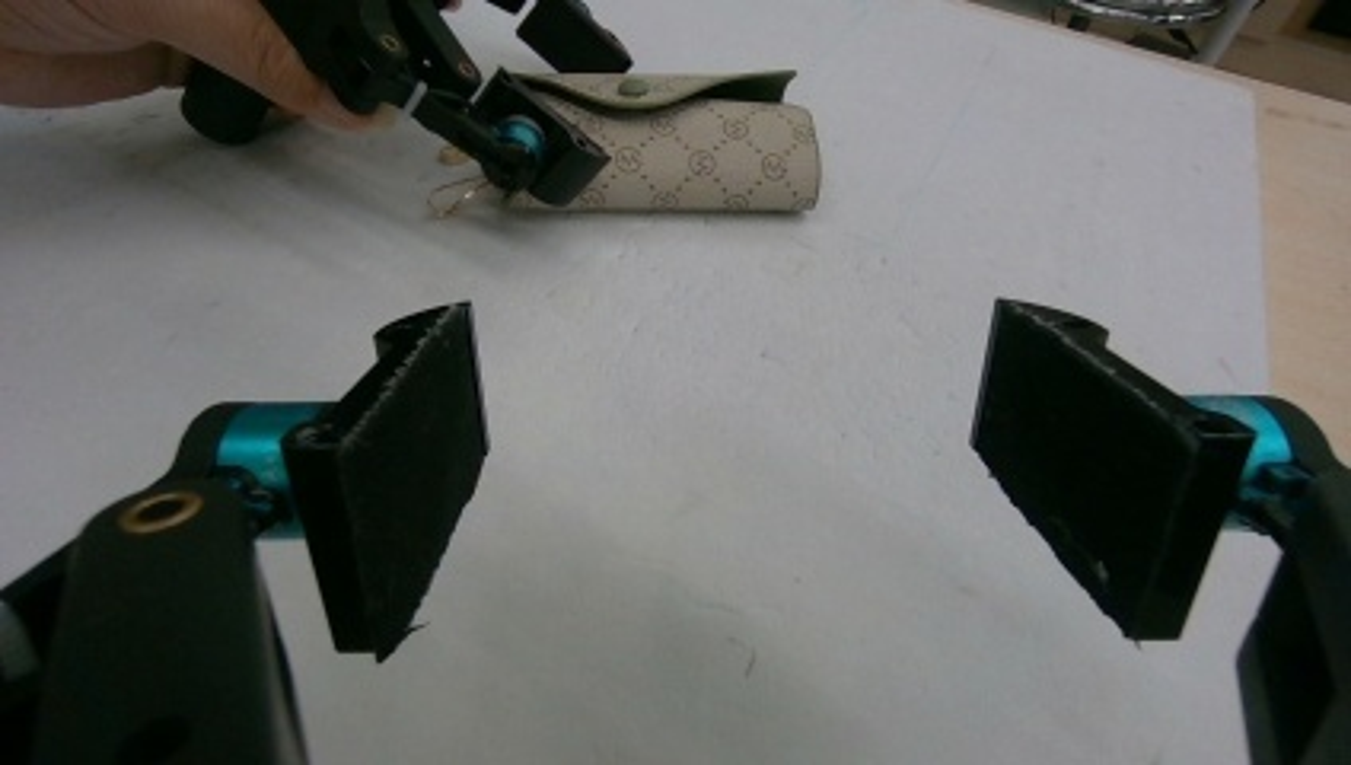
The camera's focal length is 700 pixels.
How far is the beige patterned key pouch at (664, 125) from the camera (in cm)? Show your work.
Real size ≈ 4.4 cm
Opposite edges: (664, 79), (666, 210)
Size in pixels = sqrt((666 - 664)^2 + (210 - 79)^2) = 131 px
Distance = focal length * real size / size in pixels = 700 * 4.4 / 131 = 23.5 cm
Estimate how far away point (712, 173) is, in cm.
22.7
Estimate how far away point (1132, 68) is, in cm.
35.2
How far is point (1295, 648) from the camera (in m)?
0.063
